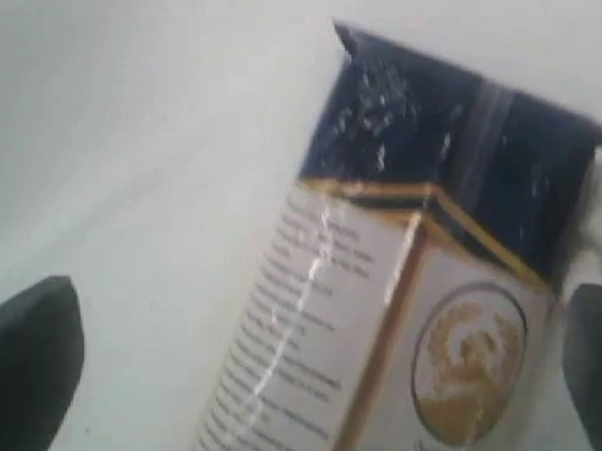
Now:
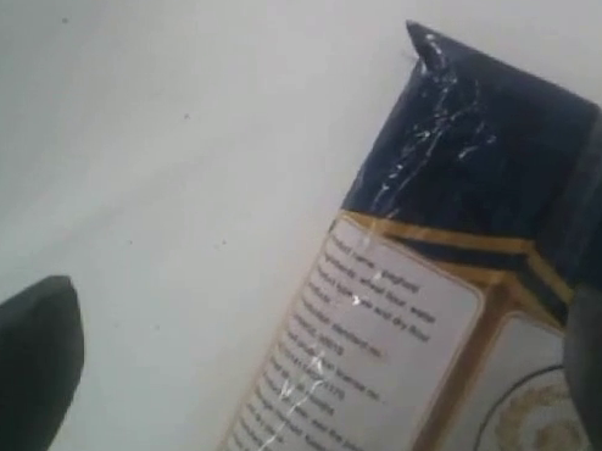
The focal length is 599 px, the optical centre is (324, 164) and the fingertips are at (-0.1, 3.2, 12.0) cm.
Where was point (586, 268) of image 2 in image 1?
[483, 204]
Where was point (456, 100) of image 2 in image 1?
[375, 81]
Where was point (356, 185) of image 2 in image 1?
[305, 158]
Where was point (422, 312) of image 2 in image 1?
[362, 254]
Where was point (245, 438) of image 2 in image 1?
[230, 383]
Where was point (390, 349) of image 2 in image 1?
[340, 288]
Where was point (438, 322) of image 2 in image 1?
[375, 260]
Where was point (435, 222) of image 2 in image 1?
[366, 178]
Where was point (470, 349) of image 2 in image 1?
[402, 280]
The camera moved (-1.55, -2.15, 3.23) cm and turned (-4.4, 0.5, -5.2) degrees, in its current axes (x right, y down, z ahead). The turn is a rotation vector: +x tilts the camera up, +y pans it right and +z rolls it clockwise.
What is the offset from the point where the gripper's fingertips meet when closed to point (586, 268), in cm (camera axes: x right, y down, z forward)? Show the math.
Same point in image 1: (483, 204)
Lens distortion: small
Corrected for the turn = (483, 204) rotated by (4.4, -0.5, 5.2) degrees = (475, 172)
Shift in x = 475 - 586 = -111 px
Pixels from centre = 475 - 324 = 151 px
Depth = (focal length * move right - pixels from centre * move ahead) / shift = (599 * (-1.55) - 151 * 3.23) / (-111) = (-928.45 - 487.73) / (-111) = -1416.18 / (-111) = 12.8 cm
Right of the camera = (x - centre x) * depth / focal length = (586 - 324) * 12.8 / 599 = 5.6 cm
Down from the camera = (y - centre y) * depth / focal length = (268 - 164) * 12.8 / 599 = 2.2 cm
Offset = (right, down, depth) - fingertips = (5.6, 2.2, 12.8) - (-0.1, 3.2, 12.0) = (5.7, -1.0, 0.8) cm
Between the fingers? no
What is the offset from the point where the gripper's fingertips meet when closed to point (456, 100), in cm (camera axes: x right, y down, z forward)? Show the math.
Same point in image 1: (375, 81)
Lens distortion: small
Corrected for the turn = (375, 81) rotated by (4.4, -0.5, 5.2) degrees = (380, 38)
Shift in x = 380 - 456 = -76 px
Pixels from centre = 380 - 324 = 56 px
Depth = (focal length * move right - pixels from centre * move ahead) / shift = (599 * (-1.55) - 56 * 3.23) / (-76) = (-928.45 - 180.88) / (-76) = -1109.33 / (-76) = 14.6 cm
Right of the camera = (x - centre x) * depth / focal length = (456 - 324) * 14.6 / 599 = 3.2 cm
Down from the camera = (y - centre y) * depth / focal length = (100 - 164) * 14.6 / 599 = -1.6 cm
Offset = (right, down, depth) - fingertips = (3.2, -1.6, 14.6) - (-0.1, 3.2, 12.0) = (3.3, -4.8, 2.6) cm
Between the fingers? no
